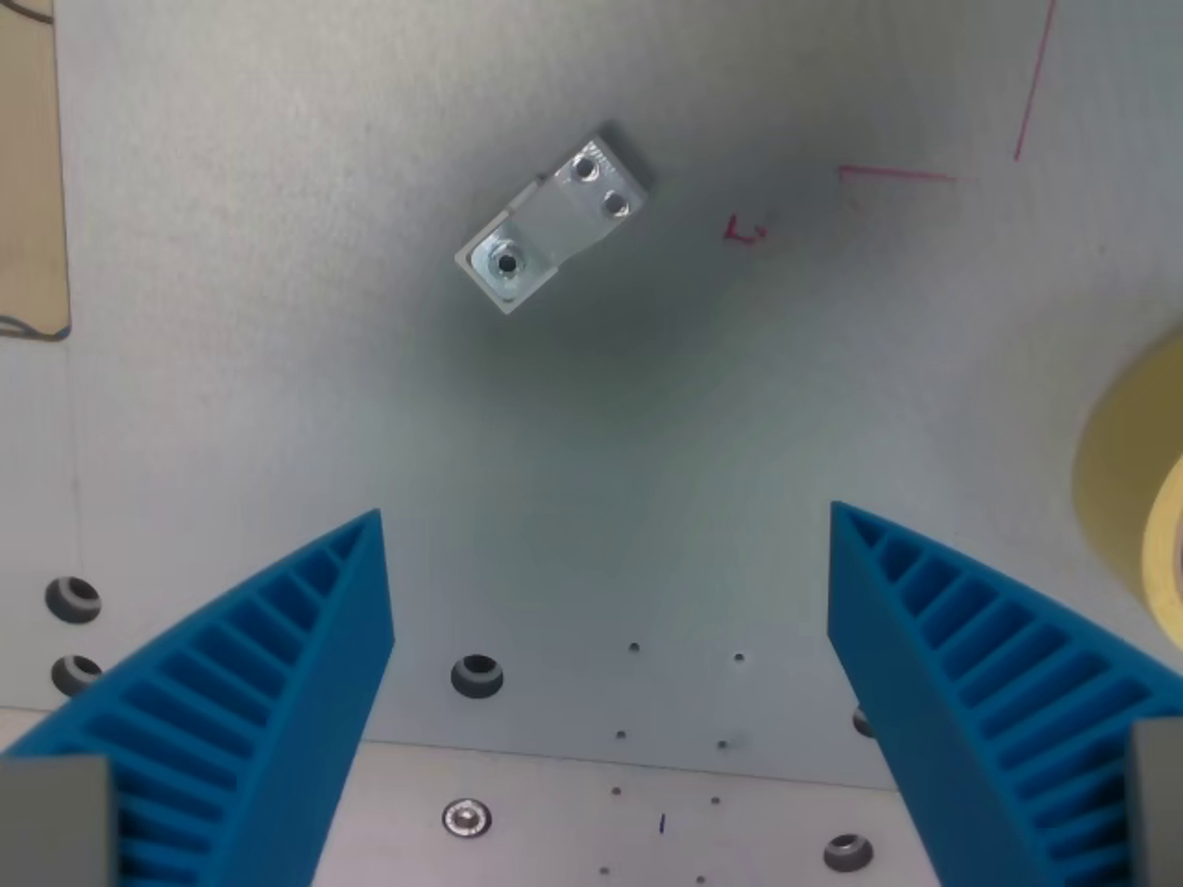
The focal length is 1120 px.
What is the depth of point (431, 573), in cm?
37.1
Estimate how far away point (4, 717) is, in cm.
38.9
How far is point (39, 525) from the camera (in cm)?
36.2
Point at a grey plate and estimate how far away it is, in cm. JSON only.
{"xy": [610, 444], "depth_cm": 35.3}
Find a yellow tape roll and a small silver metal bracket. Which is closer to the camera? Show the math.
Yellow tape roll: at (1137, 470), depth ≈ 33.3 cm
Small silver metal bracket: at (551, 220), depth ≈ 29.8 cm
Depths: 29.8 < 33.3
Closer: small silver metal bracket
